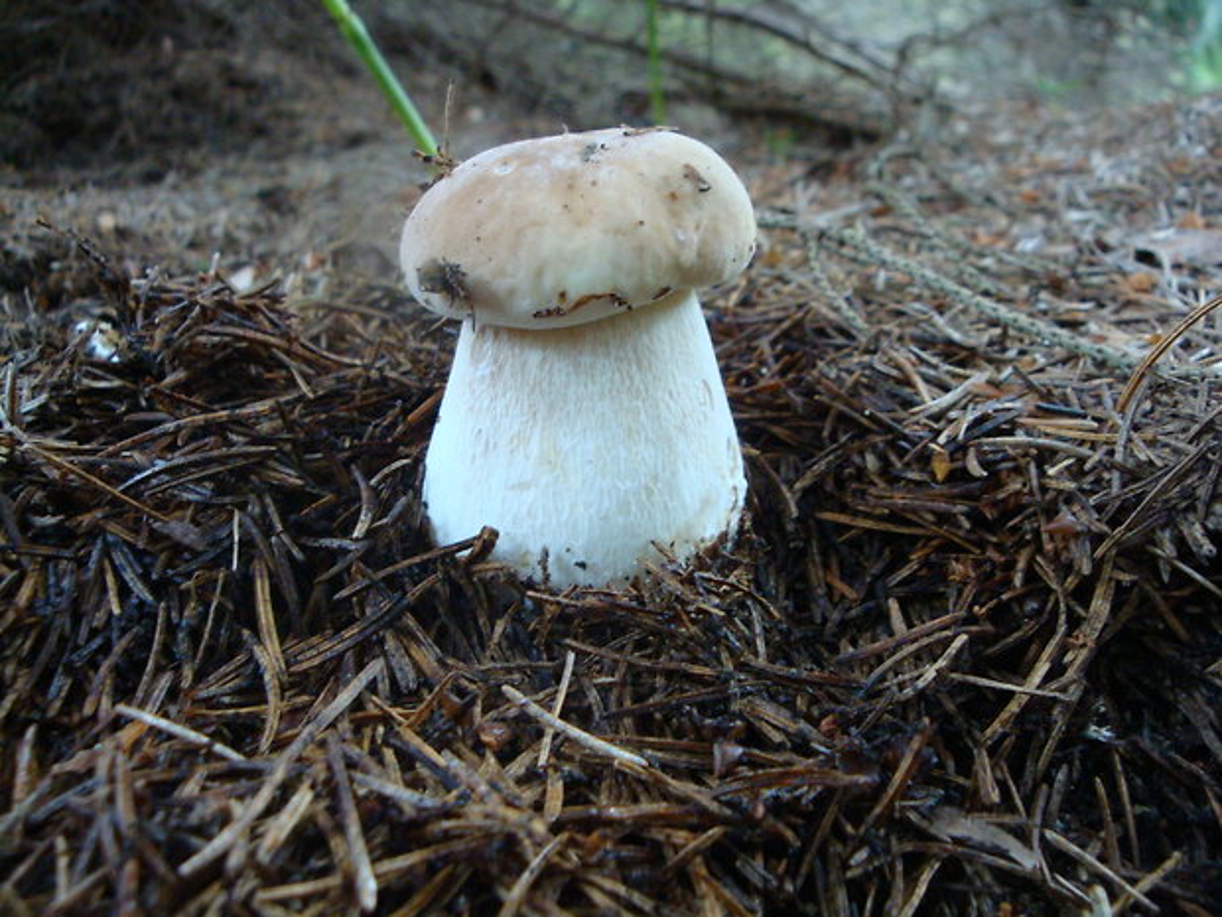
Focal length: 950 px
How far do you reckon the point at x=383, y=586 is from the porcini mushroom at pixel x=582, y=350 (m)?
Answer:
My estimate is 0.043 metres.
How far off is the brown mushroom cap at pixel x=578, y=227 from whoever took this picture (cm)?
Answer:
The brown mushroom cap at pixel x=578, y=227 sits about 11.1 centimetres away.
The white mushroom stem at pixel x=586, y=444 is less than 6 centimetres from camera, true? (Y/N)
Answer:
N.
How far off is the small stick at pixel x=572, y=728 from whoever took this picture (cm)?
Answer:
Roughly 11.5 centimetres.
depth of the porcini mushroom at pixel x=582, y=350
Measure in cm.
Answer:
Estimated at 12.8 centimetres.
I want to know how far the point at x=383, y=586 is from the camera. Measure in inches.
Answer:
It's roughly 5.2 inches from the lens.
